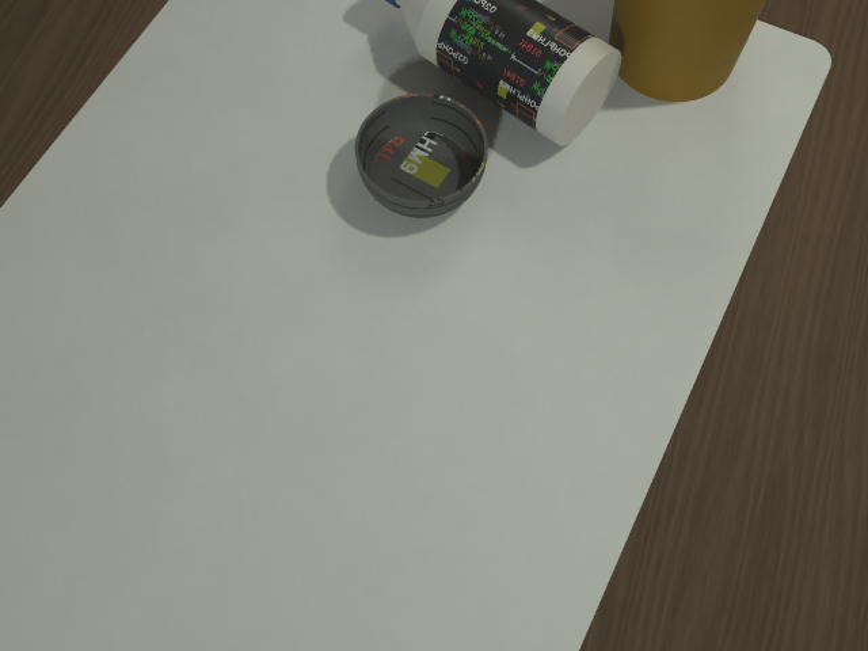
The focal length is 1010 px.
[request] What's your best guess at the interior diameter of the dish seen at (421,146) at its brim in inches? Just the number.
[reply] 2.8
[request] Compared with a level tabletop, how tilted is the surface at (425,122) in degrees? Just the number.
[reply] 66
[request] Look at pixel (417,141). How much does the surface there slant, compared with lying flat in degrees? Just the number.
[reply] 0
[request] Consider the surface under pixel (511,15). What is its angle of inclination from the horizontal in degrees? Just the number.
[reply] 4
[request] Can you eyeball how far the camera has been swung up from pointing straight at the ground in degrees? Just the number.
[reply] 25
